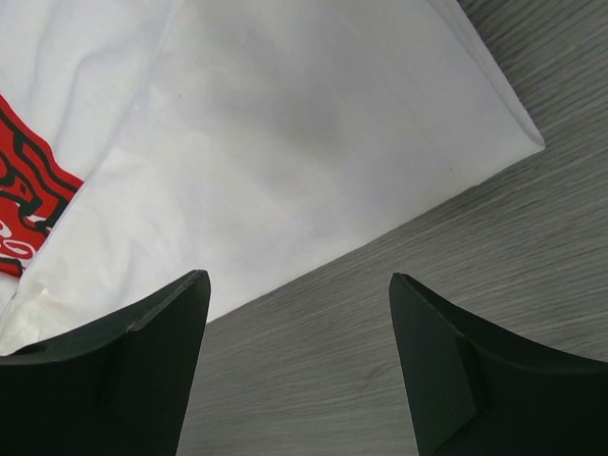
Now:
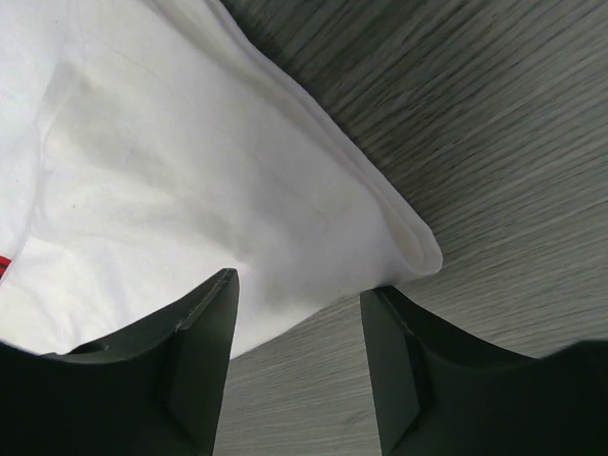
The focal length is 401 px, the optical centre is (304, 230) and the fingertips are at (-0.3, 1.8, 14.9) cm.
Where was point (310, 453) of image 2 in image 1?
[327, 415]
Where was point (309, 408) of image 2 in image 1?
[335, 361]
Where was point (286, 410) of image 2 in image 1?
[312, 365]
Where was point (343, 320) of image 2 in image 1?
[382, 264]
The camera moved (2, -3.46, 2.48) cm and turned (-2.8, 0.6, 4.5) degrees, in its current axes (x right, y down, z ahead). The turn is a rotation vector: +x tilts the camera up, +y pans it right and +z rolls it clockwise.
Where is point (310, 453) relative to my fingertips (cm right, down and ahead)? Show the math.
Same point in image 1: (327, 415)
Lens distortion: small
With the camera's turn undone = (327, 415) rotated by (2.8, -0.6, -4.5) degrees = (336, 389)
Disparity in y = 389 - 453 = -64 px
Pixels from centre = 389 - 230 = 159 px
Depth = (focal length * move down - pixels from centre * move ahead) / disparity = (401 * (-3.46) - 159 * 2.48) / (-64) = (-1387.46 - 394.32) / (-64) = -1781.78 / (-64) = 27.8 cm
Right of the camera ≈ 0.4 cm
Down from the camera ≈ 15.7 cm
From the fingertips = (right, down, depth) - fingertips = (0.4, 15.7, 27.8) - (-0.3, 1.8, 14.9) = (0.7, 13.9, 12.9) cm
Is that point where the fingertips would close? no
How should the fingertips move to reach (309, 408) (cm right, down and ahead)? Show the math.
Same point in image 1: (335, 361)
Lens distortion: small
With the camera's turn undone = (335, 361) rotated by (2.8, -0.6, -4.5) degrees = (340, 337)
Disparity in y = 337 - 408 = -71 px
Pixels from centre = 337 - 230 = 107 px
Depth = (focal length * move down - pixels from centre * move ahead) / disparity = (401 * (-3.46) - 107 * 2.48) / (-71) = (-1387.46 - 265.36) / (-71) = -1652.82 / (-71) = 23.3 cm
Right of the camera = (x - centre x) * depth / focal length = (309 - 304) * 23.3 / 401 = 0.3 cm
Down from the camera = (y - centre y) * depth / focal length = (408 - 230) * 23.3 / 401 = 10.3 cm
From the fingertips = (right, down, depth) - fingertips = (0.3, 10.3, 23.3) - (-0.3, 1.8, 14.9) = (0.6, 8.5, 8.4) cm
Is that point where the fingertips would close? no
